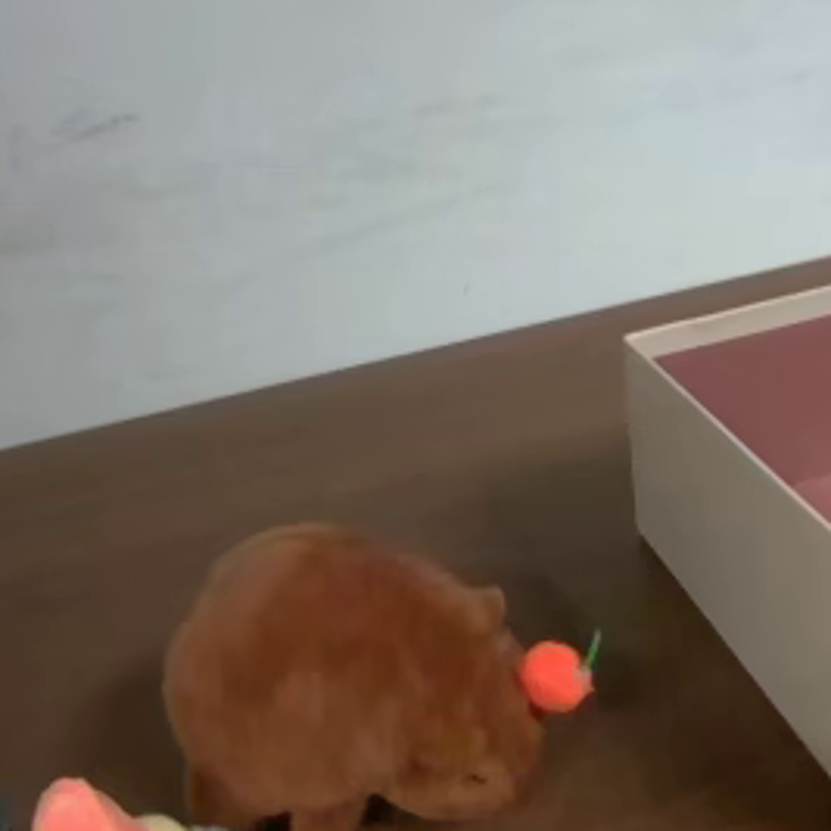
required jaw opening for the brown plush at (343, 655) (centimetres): 11
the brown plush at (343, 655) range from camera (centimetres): 28
